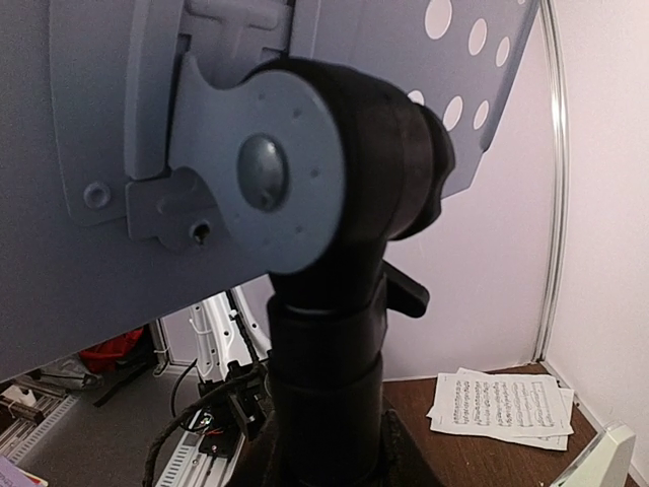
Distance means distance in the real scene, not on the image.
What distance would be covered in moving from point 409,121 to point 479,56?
155 millimetres

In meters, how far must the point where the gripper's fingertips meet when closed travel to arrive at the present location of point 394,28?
0.133

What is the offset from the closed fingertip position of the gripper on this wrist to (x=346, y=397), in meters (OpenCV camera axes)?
(0.001, -0.026, -0.034)

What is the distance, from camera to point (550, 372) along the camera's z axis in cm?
70.1

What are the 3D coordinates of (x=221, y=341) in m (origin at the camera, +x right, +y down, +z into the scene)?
(-0.117, 0.108, 0.350)

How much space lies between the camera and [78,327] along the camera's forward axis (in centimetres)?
7.7

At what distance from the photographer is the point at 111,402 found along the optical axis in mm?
651

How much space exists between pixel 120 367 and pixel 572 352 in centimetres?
111.7

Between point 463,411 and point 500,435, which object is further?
point 463,411

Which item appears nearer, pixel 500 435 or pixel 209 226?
pixel 209 226

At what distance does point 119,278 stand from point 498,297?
2.741ft

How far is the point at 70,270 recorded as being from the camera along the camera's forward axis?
0.069 meters

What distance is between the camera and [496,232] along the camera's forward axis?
2.382 feet

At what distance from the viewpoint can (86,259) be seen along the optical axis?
72mm

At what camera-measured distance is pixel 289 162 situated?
0.145ft

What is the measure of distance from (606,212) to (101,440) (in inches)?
44.77

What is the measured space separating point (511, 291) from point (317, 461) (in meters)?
0.831

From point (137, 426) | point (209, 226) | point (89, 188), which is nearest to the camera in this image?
point (89, 188)

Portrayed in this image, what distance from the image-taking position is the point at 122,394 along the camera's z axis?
686 mm

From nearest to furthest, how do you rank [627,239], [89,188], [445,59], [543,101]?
1. [89,188]
2. [445,59]
3. [627,239]
4. [543,101]

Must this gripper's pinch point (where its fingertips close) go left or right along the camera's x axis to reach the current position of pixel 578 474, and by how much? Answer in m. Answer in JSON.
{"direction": "right", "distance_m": 0.325}

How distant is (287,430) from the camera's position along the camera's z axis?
0.062 m

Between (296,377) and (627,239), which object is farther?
(627,239)

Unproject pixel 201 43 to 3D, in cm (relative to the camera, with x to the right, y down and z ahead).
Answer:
(-2.8, -4.3, 6.3)

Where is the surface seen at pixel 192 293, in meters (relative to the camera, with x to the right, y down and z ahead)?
(-0.043, 0.016, 0.101)

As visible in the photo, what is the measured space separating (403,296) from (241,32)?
0.078m

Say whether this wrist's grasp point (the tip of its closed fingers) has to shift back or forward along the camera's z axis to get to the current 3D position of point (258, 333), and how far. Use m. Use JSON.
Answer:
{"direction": "forward", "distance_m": 0.279}
